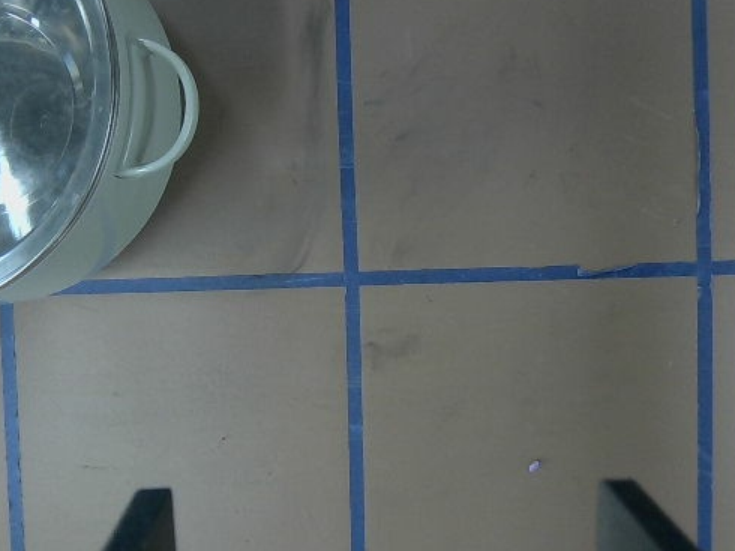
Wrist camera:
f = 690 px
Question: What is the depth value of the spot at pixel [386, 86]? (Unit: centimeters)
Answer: Roughly 46.2 cm.

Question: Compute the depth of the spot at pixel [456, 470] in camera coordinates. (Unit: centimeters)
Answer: Roughly 48.9 cm.

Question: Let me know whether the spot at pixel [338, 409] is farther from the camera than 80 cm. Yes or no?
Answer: No.

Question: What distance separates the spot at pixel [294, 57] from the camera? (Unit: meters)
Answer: Roughly 0.460 m.

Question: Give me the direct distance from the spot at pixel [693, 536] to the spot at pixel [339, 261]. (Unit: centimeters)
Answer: Roughly 30.7 cm.

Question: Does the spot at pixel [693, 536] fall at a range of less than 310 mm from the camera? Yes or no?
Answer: No.

